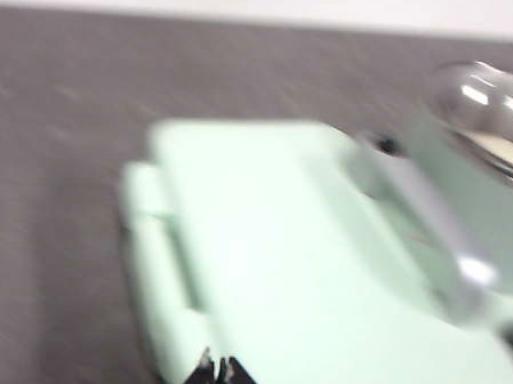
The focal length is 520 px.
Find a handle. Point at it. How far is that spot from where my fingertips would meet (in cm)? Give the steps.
Where the fingertips would meet: pixel (222, 375), depth: about 12.3 cm
Handle: pixel (450, 256), depth: about 29.0 cm
Ahead = object depth - fingertip depth = 29.0 - 12.3 = 16.7 cm
Right of the fingertips: about 12.8 cm
Down from the fingertips: about -2.6 cm
Distance = sqrt(ahead^2 + right^2 + down^2) = sqrt(16.7^2 + 12.8^2 + (-2.6)^2) = 21.2 cm
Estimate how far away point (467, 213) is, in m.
0.348
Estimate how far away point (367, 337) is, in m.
0.278
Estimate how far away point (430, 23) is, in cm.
85.7
